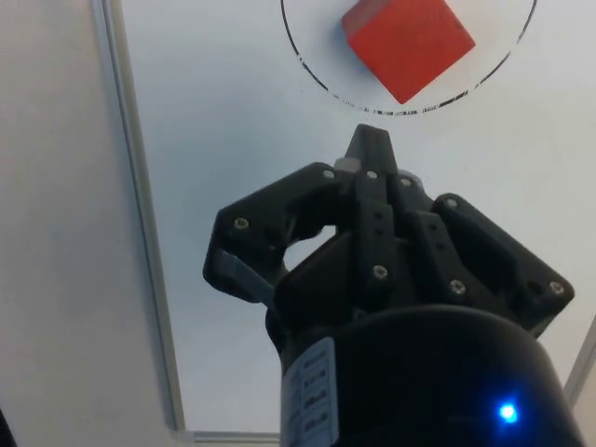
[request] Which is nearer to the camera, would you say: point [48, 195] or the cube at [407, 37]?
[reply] The cube at [407, 37] is in front.
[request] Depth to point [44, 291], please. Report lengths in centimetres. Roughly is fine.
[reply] 47 cm from the camera.
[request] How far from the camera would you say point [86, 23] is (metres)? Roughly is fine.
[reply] Around 0.35 m.
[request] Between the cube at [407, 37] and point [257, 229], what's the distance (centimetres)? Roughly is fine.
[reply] approx 19 cm
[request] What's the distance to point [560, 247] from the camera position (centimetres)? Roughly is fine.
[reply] Roughly 44 cm.
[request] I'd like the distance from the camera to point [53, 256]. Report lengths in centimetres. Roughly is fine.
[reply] The camera is 45 cm from point [53, 256].
